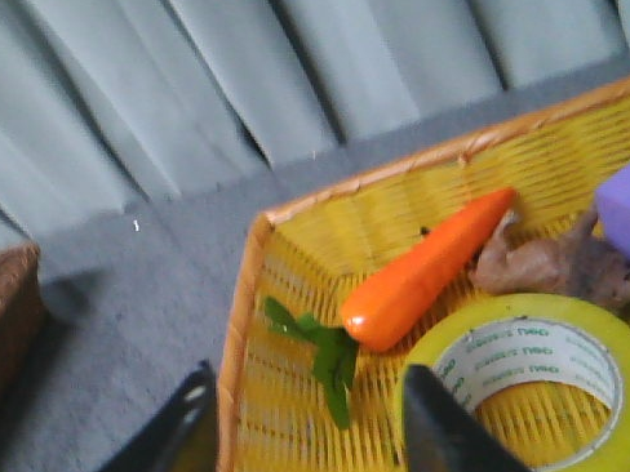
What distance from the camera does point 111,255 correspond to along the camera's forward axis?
2.136 feet

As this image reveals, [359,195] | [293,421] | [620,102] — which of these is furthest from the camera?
[359,195]

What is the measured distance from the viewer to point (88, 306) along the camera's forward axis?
59.2cm

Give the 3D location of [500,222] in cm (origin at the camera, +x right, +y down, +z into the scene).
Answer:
(11.4, -0.8, 39.2)

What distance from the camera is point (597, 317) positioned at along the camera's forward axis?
0.288m

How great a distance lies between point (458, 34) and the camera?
55.0cm

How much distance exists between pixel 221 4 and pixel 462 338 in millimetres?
373

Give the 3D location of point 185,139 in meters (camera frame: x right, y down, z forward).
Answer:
(-0.129, -0.096, 0.628)

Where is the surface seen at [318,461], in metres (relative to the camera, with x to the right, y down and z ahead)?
(0.002, 0.120, 0.336)

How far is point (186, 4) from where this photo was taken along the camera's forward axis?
54.2 cm

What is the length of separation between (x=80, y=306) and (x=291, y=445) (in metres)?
0.341

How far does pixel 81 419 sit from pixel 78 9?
34.3 centimetres

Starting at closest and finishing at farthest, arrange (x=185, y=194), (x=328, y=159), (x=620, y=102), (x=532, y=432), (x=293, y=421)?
(x=532, y=432)
(x=293, y=421)
(x=620, y=102)
(x=328, y=159)
(x=185, y=194)

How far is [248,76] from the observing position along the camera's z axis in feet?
1.916

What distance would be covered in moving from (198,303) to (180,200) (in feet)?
0.638

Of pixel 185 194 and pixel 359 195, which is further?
pixel 185 194

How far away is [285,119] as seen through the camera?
612 millimetres

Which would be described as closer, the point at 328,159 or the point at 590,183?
the point at 590,183

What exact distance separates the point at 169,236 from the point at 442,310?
0.329m

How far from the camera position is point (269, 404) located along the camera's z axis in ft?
1.130

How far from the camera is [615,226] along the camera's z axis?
0.340 m

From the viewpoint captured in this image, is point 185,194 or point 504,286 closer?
point 504,286

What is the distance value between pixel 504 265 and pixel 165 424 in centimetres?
30.9
